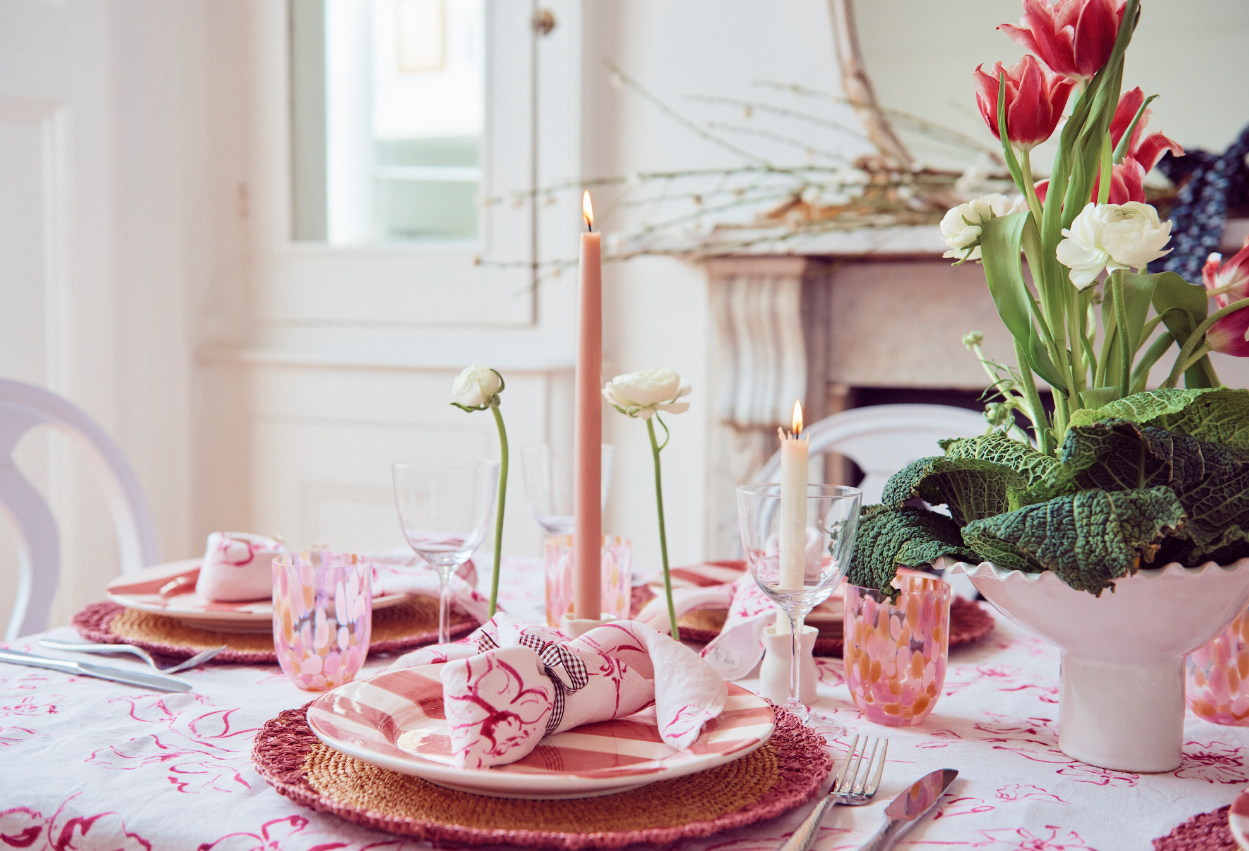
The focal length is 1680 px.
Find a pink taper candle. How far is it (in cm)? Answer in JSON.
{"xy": [587, 432], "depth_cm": 122.0}
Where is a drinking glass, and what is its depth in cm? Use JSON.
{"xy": [814, 560], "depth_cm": 117.0}
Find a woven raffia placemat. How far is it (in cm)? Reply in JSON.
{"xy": [546, 821], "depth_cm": 100.3}
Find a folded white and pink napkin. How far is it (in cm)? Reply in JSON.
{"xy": [565, 686], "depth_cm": 108.6}
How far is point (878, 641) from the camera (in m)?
1.22
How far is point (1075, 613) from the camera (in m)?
1.10
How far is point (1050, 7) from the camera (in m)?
1.09
